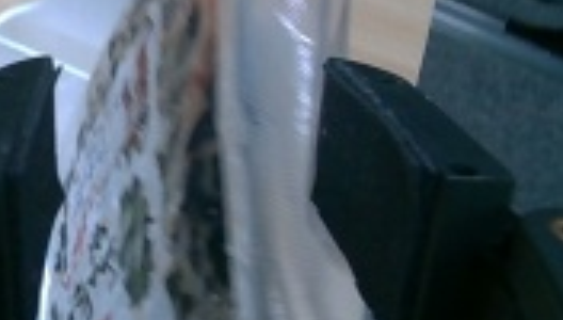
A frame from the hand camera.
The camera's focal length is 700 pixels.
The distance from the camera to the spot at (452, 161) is 80 mm.
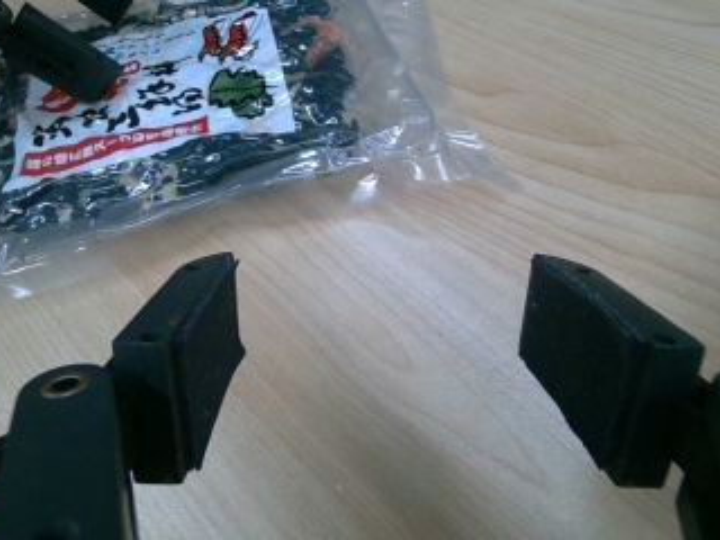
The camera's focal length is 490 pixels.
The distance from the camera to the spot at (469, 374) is 151 mm.
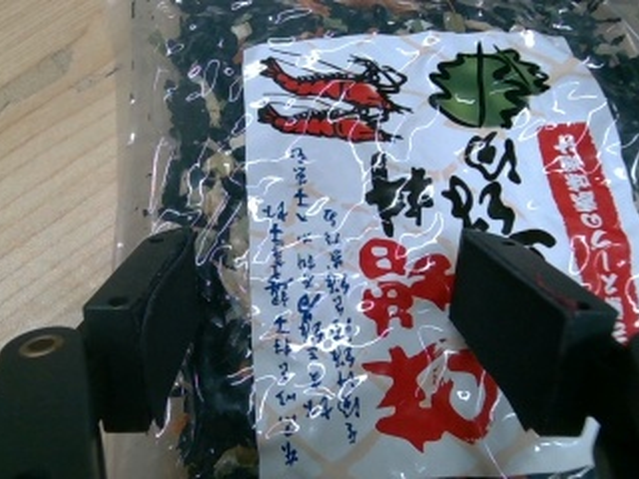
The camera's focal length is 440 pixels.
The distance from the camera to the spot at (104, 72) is 139 mm.
